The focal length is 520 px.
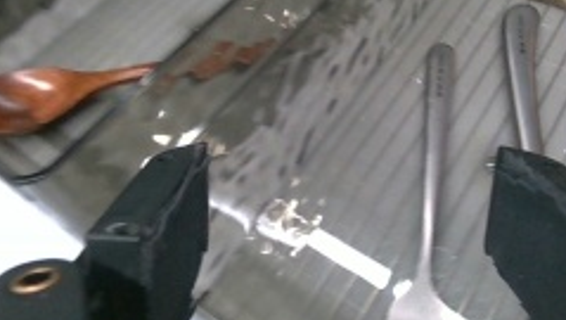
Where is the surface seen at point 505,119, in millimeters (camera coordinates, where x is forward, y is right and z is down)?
(240, 106, -19)

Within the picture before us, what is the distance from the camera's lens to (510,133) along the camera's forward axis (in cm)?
23.5

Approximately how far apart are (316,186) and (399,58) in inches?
3.46

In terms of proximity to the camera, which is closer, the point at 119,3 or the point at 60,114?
the point at 60,114

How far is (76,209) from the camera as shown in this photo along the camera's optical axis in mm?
181

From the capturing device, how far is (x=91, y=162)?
0.574ft

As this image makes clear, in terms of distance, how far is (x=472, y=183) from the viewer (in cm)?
22.4

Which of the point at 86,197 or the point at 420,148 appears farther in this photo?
the point at 420,148

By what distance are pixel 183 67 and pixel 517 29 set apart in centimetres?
17.9

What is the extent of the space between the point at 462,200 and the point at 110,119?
0.146 metres

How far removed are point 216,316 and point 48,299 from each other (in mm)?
153

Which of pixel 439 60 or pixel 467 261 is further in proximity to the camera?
pixel 439 60

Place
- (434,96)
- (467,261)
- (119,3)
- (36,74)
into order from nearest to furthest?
(467,261) < (434,96) < (36,74) < (119,3)

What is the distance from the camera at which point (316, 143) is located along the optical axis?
0.245 meters

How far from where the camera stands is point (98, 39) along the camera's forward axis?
31.1 cm

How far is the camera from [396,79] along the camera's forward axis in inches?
10.29

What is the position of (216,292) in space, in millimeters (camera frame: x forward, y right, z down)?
(214, -27, 54)

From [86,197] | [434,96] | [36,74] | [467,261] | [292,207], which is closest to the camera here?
[86,197]

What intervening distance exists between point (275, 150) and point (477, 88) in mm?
110

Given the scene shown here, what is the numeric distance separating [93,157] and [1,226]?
4.15 inches

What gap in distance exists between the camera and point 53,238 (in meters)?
0.238

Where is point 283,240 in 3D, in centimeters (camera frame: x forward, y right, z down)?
(22.2, 0.0, 3.4)

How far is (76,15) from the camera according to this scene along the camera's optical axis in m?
0.324
